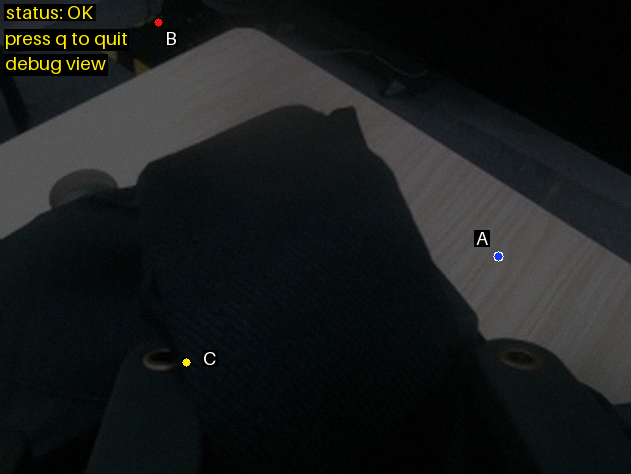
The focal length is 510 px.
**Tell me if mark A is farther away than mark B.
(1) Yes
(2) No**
2

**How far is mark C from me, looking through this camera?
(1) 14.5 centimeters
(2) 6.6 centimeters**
2

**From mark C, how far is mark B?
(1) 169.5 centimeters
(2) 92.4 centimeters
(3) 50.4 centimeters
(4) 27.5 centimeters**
1

